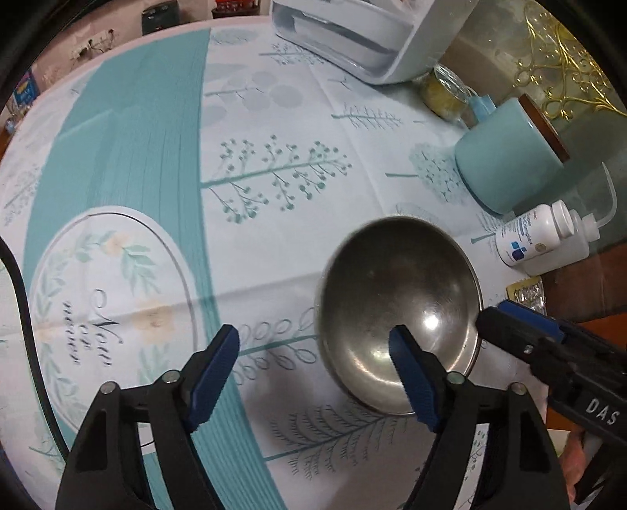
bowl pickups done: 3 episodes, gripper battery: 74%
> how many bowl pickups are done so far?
3 episodes of bowl pickups are done.
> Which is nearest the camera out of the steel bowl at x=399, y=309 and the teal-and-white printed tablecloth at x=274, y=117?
It looks like the steel bowl is nearer.
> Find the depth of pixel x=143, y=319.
132 millimeters, roughly.
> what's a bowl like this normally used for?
holding or mixing food
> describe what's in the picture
A black gripper with blue pads is reaching over a shiny metal bowl on a table with a leaf-patterned cloth, with containers and bottles along the far edge.
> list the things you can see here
A metal bowl, a teal canister with a brown lid, white bottles, a white plastic drawer unit, a printed tablecloth and black gripper parts with blue pads.
